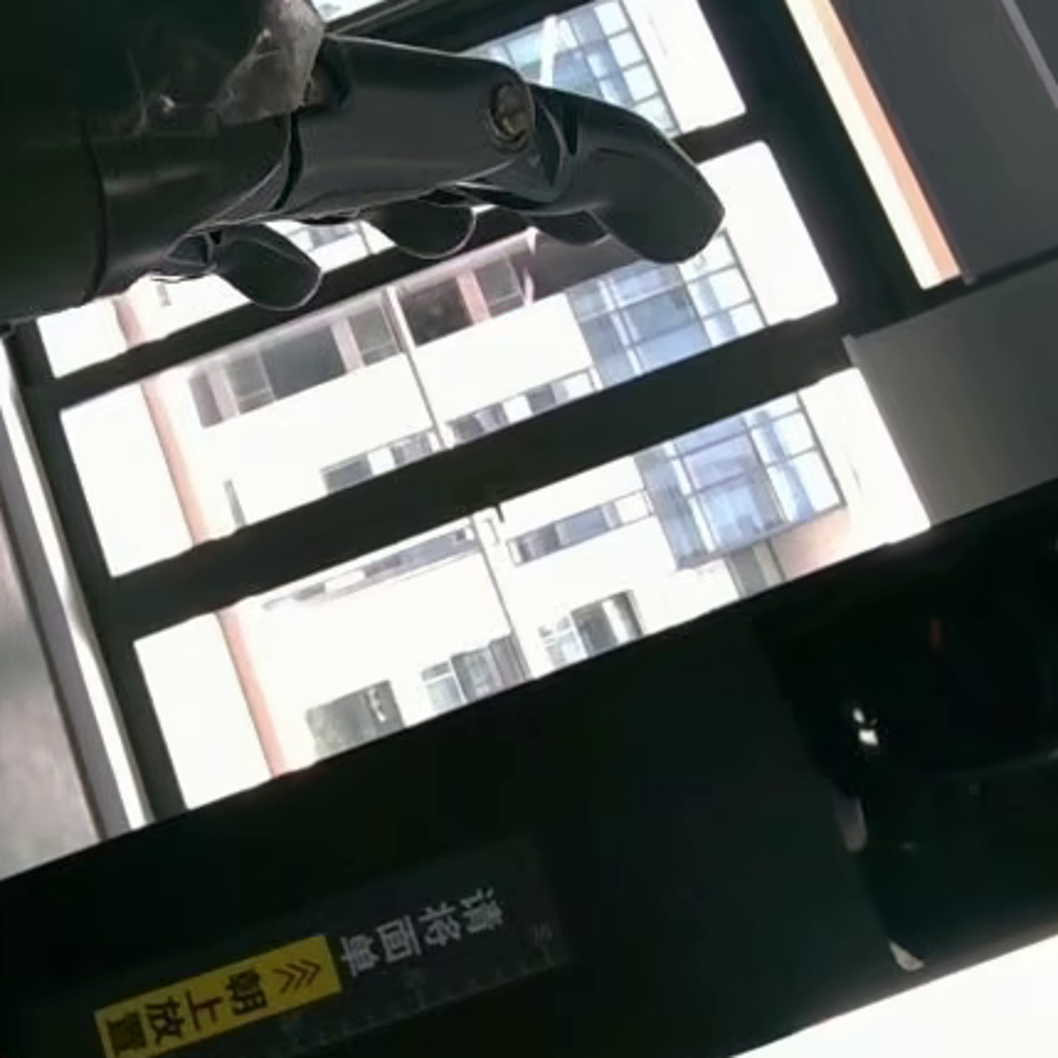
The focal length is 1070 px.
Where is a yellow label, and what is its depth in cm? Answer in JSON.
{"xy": [252, 990], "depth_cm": 35.0}
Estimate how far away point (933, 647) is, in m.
0.343
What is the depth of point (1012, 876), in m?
0.327
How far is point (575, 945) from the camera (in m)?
0.341
